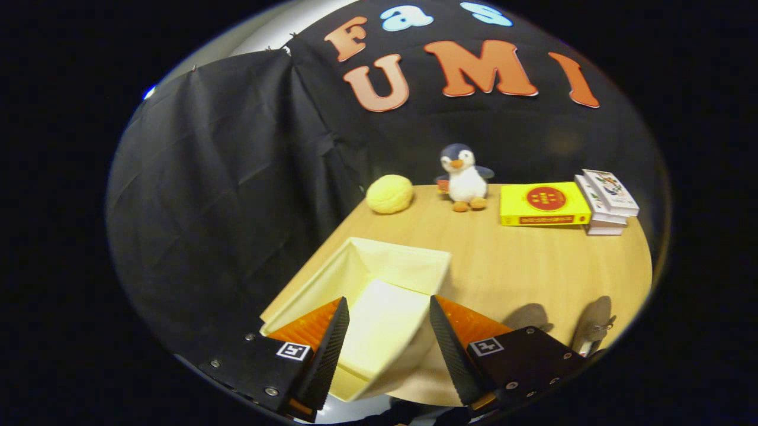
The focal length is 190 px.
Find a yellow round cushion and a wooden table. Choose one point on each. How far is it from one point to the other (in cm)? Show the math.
Yellow round cushion: at (388, 193), depth ≈ 61.4 cm
Wooden table: at (521, 266), depth ≈ 33.3 cm
Gap in the image plane ≈ 35.2 cm
Depth gap = 61.4 - 33.3 = 28.1 cm
Total distance = √(gap in the image plane² + depth gap²) = √(35.2² + 28.1²) = 45.0 cm
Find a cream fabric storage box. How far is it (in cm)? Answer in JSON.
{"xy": [398, 251], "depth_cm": 29.1}
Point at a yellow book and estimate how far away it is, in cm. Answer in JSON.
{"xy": [544, 204], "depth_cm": 38.2}
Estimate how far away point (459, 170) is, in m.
0.525
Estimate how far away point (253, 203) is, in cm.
73.5
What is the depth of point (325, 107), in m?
0.843
